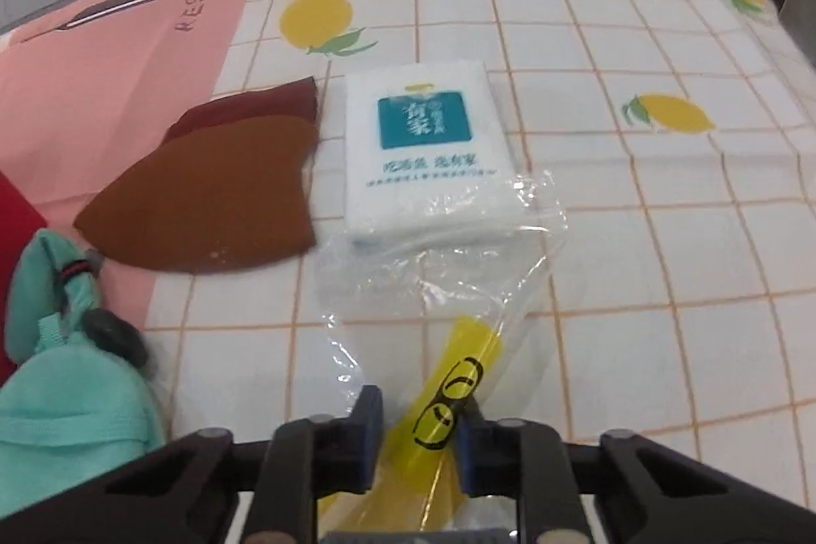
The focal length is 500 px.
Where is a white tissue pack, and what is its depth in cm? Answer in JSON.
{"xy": [427, 157], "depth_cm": 20.0}
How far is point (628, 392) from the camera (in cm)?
16.0
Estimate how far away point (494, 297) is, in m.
0.180
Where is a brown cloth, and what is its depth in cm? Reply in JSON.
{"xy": [216, 199], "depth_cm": 20.3}
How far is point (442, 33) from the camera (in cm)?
25.6
